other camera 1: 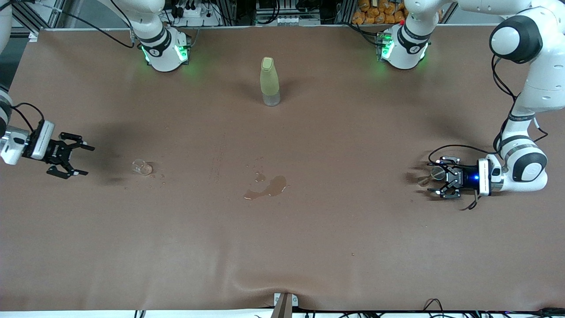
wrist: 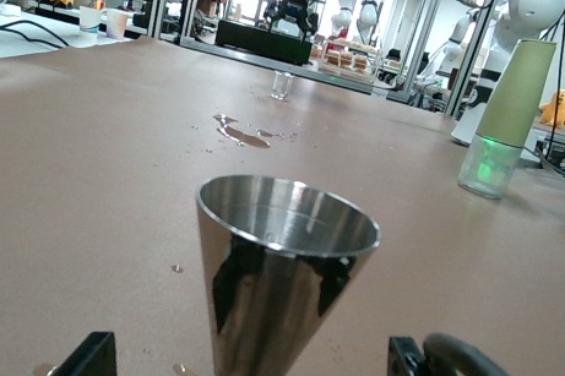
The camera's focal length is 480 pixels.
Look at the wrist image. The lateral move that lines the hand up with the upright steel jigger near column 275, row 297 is 9mm right.
